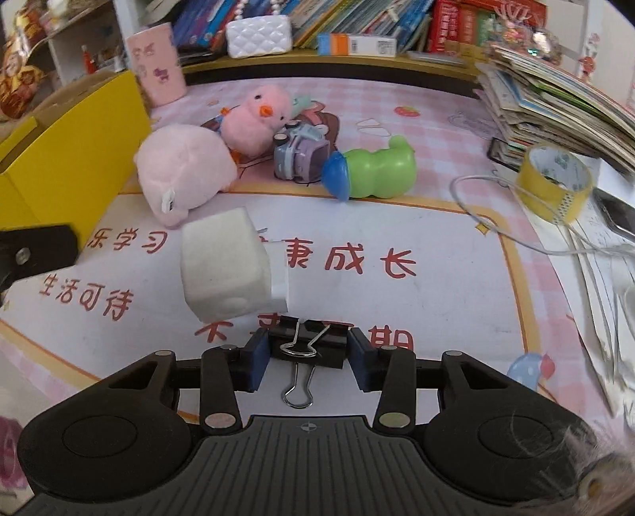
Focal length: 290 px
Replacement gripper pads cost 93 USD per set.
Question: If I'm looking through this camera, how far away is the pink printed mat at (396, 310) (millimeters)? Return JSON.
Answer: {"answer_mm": 182}

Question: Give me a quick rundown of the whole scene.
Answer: A cluttered desk with a pink checked cover, seen from above a black two-jawed gripper. Small toys, a white block-shaped item and a clip sit in the middle, with a yellow box on the left and papers, tape and a cable on the right. Books line a shelf along the back.

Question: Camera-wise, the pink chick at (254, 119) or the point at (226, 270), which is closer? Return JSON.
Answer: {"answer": "point at (226, 270)"}

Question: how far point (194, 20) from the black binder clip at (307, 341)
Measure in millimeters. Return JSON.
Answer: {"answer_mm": 728}

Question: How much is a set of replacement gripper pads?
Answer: A set costs 93 USD.

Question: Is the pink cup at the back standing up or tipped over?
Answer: standing upright

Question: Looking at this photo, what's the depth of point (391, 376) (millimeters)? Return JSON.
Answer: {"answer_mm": 76}

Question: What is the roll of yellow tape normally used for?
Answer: It's used for sticking things together or sealing packages.

